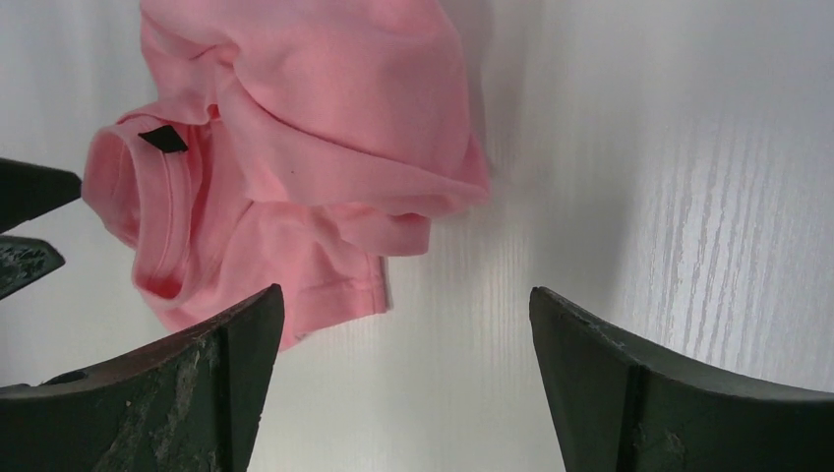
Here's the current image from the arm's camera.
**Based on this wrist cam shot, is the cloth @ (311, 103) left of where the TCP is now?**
Yes

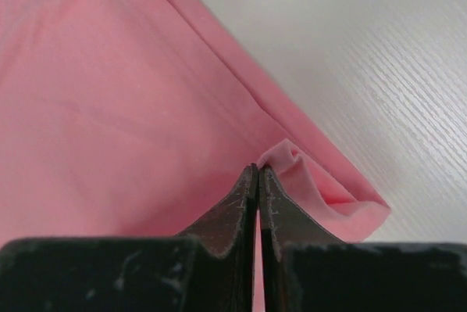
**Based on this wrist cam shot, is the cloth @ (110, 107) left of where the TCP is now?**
Yes

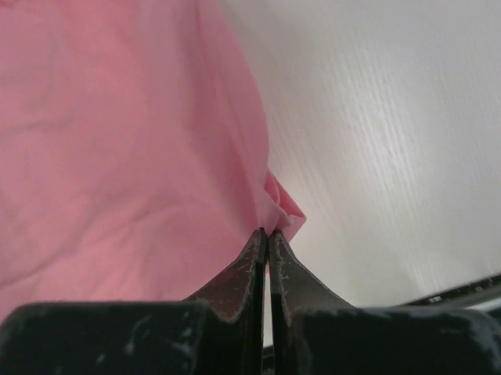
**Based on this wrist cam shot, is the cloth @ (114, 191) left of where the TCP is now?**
Yes

